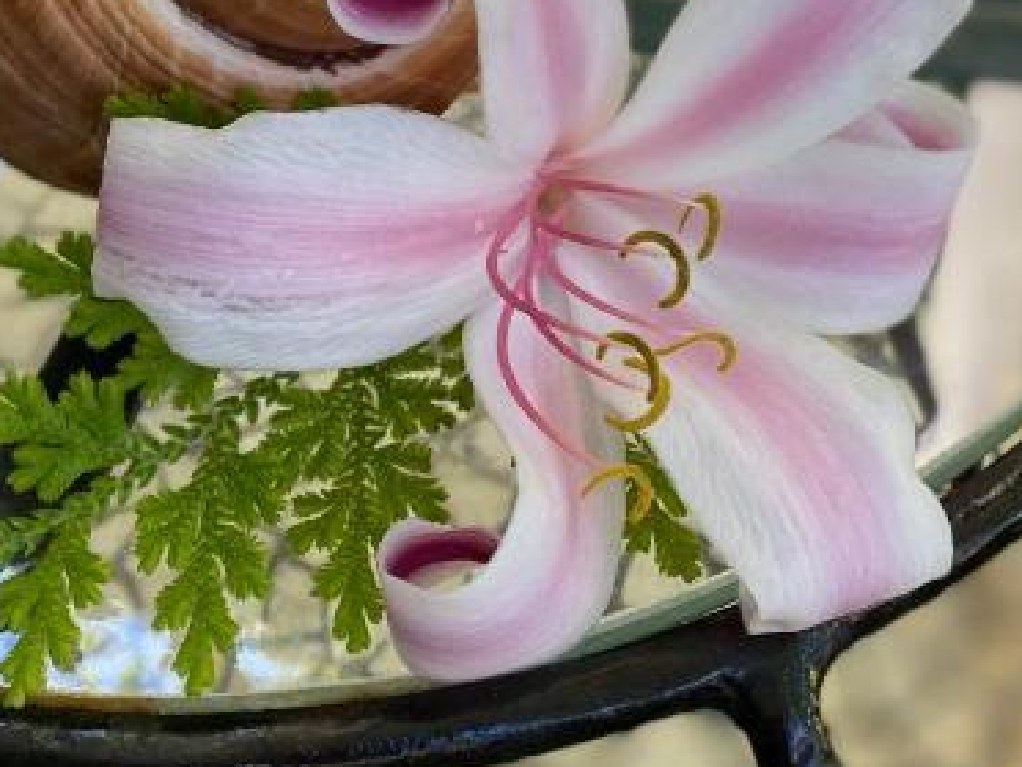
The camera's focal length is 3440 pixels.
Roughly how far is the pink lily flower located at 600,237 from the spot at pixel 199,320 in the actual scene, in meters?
0.060 m
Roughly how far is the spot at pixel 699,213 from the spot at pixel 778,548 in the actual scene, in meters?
0.050 m
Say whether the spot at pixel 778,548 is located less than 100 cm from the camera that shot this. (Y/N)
Y
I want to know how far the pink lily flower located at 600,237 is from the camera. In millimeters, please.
464 mm
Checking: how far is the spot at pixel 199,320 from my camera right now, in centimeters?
43.7 cm
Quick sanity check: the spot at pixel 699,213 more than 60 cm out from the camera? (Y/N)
N
